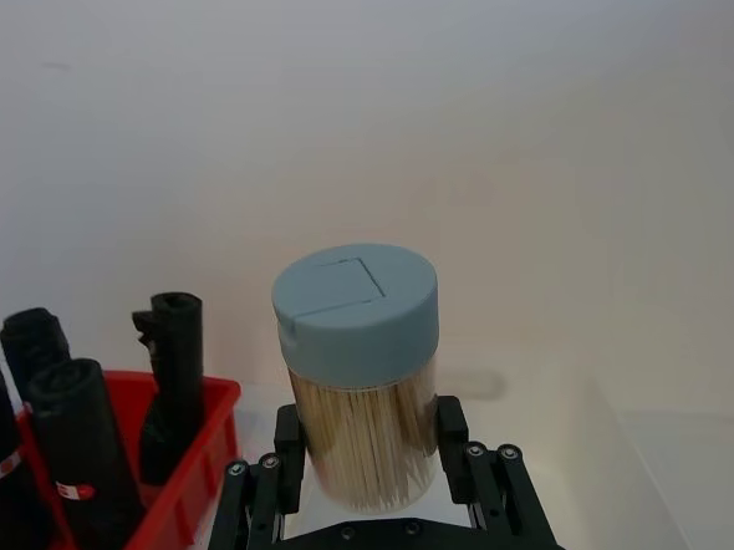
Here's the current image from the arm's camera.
So how far away from us is the point at x=342, y=121 in this picture? approximately 438 mm
So how far away from us is the point at x=657, y=437 in this picture? approximately 475 mm
So how far away from us is the point at x=658, y=217 in this picture? approximately 429 mm
So how far away from us is the point at x=625, y=40 in this picture? approximately 380 mm
